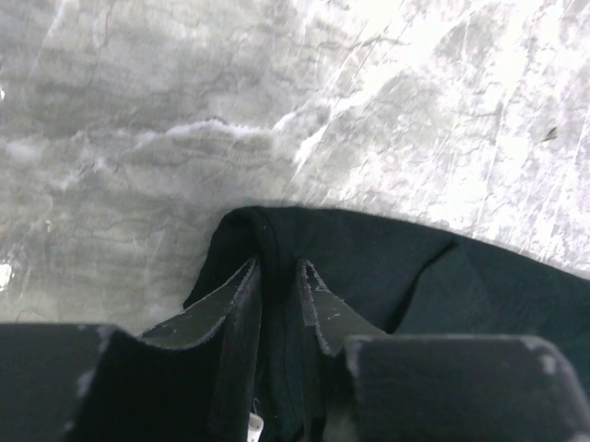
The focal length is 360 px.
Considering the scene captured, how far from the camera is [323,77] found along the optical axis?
0.495ft

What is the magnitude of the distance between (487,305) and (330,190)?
0.157 metres

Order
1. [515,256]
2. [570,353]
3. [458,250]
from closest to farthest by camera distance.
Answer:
1. [458,250]
2. [515,256]
3. [570,353]

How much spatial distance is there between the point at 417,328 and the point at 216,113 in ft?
0.546

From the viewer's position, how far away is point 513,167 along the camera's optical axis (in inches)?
9.18

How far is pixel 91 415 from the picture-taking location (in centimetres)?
3.1

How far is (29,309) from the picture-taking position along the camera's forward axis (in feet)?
0.397

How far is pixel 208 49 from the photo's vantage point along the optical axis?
127 mm

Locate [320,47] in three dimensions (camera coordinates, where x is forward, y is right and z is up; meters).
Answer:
(0.147, 0.011, 0.072)

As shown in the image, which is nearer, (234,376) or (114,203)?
(234,376)

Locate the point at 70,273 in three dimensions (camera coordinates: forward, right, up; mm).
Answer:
(124, -78, -17)

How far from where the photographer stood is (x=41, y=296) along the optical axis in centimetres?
12.2

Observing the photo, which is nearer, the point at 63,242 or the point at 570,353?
the point at 63,242

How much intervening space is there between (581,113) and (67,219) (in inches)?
12.69

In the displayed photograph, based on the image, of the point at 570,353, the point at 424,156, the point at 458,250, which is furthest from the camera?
the point at 570,353

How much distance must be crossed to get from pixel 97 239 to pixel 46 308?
0.096 ft

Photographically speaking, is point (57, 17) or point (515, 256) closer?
point (57, 17)

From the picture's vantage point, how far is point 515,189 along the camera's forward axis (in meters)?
0.241

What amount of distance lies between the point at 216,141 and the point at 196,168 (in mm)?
13

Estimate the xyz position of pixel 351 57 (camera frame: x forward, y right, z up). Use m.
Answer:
(0.155, 0.025, 0.072)

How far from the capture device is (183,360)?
0.045 m

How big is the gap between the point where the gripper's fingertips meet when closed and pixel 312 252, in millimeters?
25

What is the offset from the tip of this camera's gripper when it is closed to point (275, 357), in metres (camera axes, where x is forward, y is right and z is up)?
(0.020, -0.003, -0.046)

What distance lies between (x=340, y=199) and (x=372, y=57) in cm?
6.5

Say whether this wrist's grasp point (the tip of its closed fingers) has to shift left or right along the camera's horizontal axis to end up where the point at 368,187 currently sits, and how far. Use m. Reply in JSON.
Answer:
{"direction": "right", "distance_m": 0.043}

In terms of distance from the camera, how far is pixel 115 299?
0.134 metres

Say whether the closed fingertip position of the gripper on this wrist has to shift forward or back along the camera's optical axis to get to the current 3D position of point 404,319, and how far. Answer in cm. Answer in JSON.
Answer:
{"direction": "forward", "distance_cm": 5.9}
